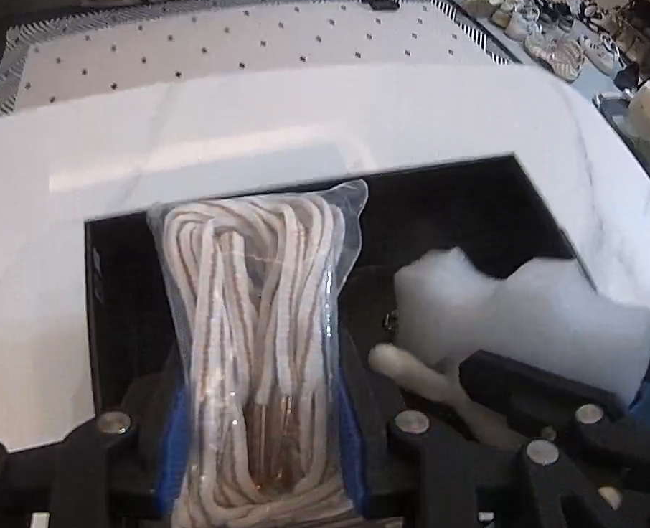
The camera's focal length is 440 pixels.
Of pixel column 439, row 91 and pixel column 286, row 481, the camera is closer to pixel column 286, row 481.
Depth comparison of pixel column 166, row 467 and pixel column 428, row 344: the farther is pixel column 428, row 344.
The photo places pixel column 641, row 212 at a depth of 282 mm.
Seen from the camera, pixel column 270, row 109 lies at a depth of 267 mm.
